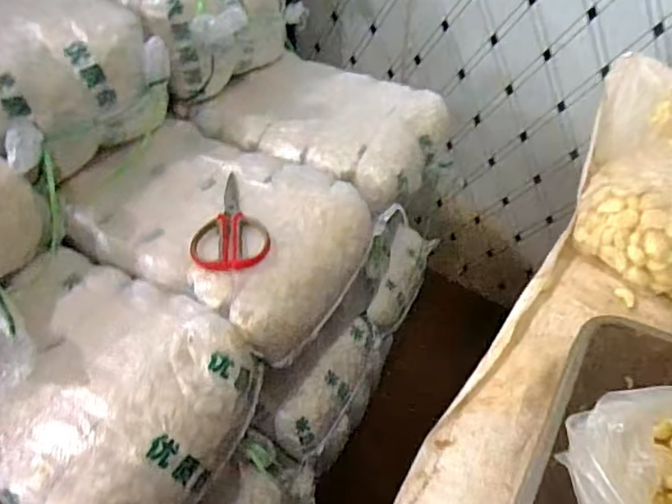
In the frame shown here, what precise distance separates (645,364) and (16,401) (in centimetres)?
60.9

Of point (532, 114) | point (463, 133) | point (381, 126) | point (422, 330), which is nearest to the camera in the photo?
point (381, 126)

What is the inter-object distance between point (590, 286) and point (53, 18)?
0.757m

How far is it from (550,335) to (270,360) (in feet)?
1.107

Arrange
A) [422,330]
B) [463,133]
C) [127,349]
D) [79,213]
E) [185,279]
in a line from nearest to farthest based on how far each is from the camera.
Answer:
[127,349] → [185,279] → [79,213] → [463,133] → [422,330]

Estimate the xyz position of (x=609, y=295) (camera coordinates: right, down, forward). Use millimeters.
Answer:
(304, 49, 642)

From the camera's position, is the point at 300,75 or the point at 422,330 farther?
the point at 422,330

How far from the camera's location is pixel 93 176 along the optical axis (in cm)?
79.8

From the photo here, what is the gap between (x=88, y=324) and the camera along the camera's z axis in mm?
653

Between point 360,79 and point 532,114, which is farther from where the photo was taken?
point 532,114

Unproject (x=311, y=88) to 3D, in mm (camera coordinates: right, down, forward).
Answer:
(-43, -282, 982)

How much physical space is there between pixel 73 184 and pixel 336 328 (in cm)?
49.4

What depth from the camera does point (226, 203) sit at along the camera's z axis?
755 millimetres

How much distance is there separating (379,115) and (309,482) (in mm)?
657

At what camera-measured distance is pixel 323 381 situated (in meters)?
0.978

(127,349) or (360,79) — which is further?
(360,79)

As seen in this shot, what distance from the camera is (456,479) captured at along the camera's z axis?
1.649ft

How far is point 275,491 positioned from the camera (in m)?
0.883

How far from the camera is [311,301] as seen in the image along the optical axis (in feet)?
2.292

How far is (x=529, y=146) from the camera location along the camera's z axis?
1.295m

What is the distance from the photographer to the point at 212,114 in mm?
924

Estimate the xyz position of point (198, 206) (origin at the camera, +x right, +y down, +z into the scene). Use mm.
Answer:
(-185, -62, 758)

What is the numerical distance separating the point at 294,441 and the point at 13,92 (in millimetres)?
661
